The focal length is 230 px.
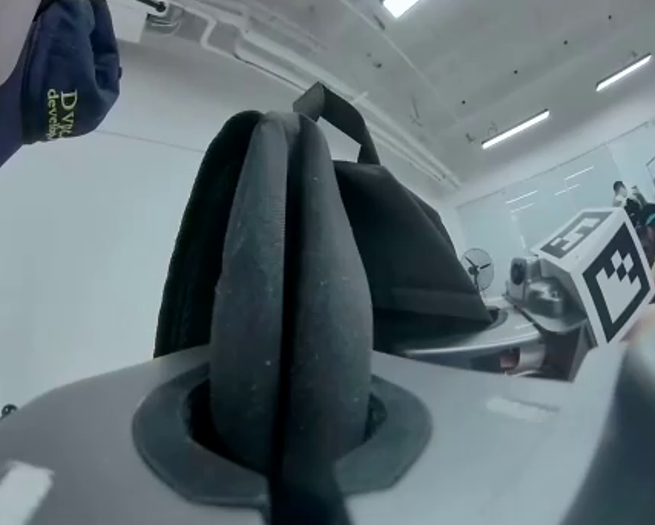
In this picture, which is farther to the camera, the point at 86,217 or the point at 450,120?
the point at 450,120

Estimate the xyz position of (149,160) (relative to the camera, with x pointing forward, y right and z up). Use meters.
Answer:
(0.942, -0.966, 0.549)

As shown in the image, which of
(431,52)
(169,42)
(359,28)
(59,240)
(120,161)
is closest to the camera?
(59,240)

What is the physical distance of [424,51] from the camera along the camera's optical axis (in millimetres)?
2065

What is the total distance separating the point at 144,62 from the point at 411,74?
3.08 meters

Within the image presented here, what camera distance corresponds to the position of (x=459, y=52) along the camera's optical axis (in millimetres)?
2112

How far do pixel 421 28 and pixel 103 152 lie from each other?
10.363ft

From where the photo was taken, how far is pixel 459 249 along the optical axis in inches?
163.11

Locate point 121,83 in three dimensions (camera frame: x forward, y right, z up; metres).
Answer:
(0.784, -1.218, 1.086)

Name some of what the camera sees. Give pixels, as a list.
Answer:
- padded shoulder strap [329, 298]
- navy cap [71, 85]

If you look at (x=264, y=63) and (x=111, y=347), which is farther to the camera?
(x=264, y=63)

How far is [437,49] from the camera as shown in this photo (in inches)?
80.89

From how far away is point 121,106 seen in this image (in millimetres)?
804

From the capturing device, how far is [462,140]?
381.0 cm

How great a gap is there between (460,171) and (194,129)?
187.21 inches

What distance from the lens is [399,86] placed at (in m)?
2.65

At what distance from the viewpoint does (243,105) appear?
1.47 m

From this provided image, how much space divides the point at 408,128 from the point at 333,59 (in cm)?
149.6
